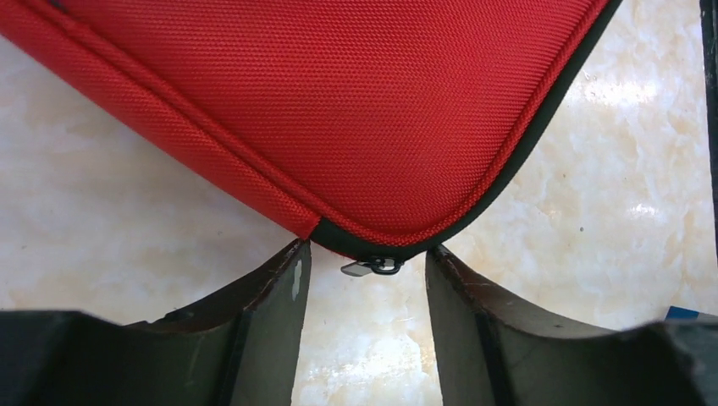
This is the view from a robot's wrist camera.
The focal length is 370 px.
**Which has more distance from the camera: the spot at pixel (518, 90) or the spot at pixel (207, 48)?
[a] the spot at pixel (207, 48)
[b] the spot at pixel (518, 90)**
b

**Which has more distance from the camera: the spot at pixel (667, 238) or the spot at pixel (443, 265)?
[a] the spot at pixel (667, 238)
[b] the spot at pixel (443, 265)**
a

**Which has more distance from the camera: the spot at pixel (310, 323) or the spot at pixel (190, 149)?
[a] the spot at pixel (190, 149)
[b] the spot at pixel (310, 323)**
b

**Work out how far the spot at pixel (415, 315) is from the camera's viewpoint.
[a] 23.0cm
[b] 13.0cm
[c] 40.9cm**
a

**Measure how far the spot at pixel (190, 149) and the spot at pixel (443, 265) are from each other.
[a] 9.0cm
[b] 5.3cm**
a

